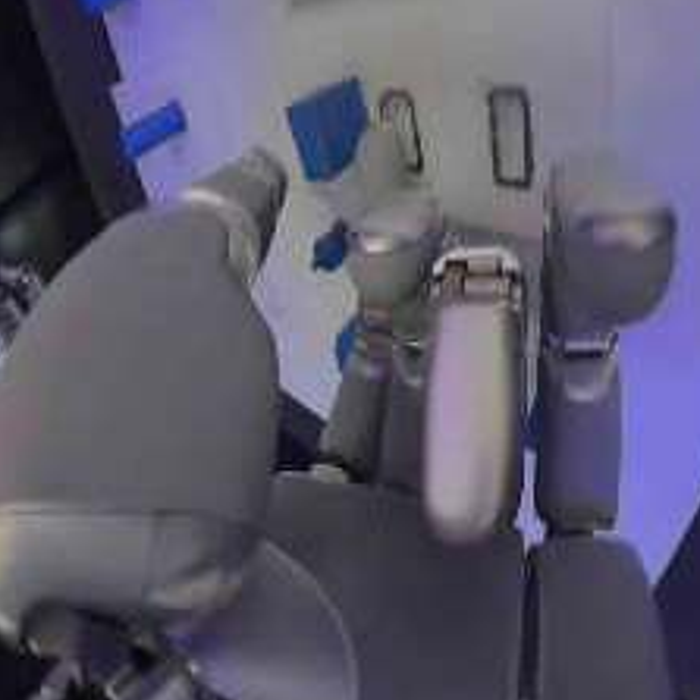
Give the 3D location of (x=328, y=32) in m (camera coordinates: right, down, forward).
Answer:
(-0.006, -0.088, 0.131)

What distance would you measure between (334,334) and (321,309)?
14 millimetres

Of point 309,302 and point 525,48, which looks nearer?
point 525,48

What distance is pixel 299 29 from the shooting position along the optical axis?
13.9 centimetres

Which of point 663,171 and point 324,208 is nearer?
point 663,171

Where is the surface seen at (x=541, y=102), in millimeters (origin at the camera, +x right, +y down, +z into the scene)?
(51, -49, 97)

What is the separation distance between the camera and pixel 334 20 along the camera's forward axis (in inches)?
5.00

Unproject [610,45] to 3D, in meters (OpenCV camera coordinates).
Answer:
(0.065, -0.054, 0.081)

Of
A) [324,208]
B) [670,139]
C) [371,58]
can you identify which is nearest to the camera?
[670,139]

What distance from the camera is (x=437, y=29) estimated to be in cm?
10.5

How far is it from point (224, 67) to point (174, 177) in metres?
0.11

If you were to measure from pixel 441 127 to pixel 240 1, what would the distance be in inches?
3.96

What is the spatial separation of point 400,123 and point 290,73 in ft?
0.18

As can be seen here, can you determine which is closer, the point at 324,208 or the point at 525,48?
the point at 525,48

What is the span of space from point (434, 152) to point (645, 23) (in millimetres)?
68

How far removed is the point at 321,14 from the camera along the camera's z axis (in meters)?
0.13

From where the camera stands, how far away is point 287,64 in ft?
0.50

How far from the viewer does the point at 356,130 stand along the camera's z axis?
0.13 metres

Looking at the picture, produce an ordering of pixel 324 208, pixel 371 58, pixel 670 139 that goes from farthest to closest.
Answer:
pixel 324 208
pixel 371 58
pixel 670 139

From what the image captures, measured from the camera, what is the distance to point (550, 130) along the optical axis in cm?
9.9

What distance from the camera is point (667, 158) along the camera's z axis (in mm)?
87

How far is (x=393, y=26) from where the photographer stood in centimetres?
11.4
